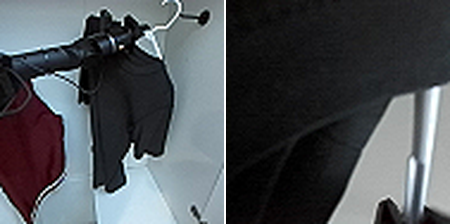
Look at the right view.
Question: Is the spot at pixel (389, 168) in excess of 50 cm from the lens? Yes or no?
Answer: no

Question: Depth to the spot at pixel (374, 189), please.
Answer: around 32.2 cm

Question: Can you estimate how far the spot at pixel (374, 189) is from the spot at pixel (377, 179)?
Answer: around 1.5 cm

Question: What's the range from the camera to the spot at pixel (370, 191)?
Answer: around 32.1 cm

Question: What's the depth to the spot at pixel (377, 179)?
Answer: around 32.7 cm

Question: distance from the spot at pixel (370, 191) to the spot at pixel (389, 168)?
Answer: around 4.8 cm

